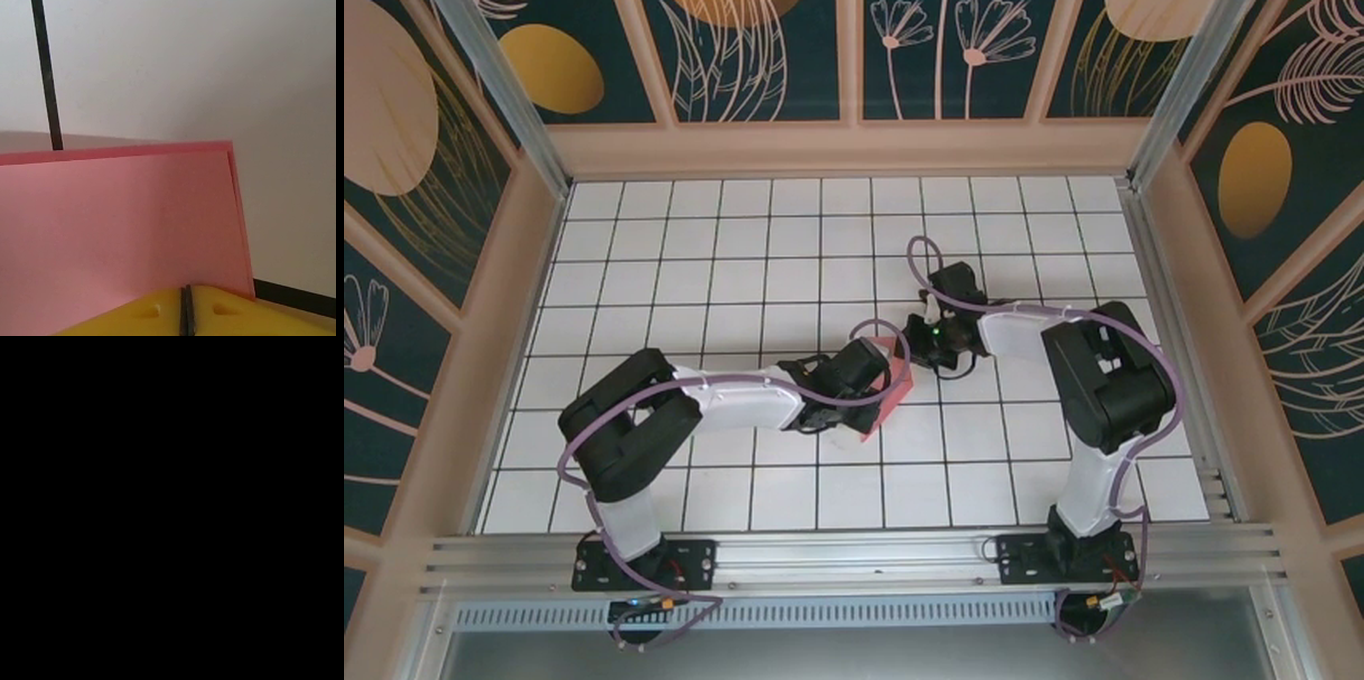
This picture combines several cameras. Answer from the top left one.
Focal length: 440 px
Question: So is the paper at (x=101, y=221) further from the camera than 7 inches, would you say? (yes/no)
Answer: No.

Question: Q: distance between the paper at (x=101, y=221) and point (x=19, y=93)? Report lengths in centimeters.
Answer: 4 centimeters.

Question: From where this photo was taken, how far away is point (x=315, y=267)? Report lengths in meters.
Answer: 0.08 meters.

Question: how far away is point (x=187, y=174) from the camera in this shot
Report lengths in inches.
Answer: 3 inches.

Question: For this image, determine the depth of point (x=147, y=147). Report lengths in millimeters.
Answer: 90 millimeters.

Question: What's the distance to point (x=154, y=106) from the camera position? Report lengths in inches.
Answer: 3 inches.

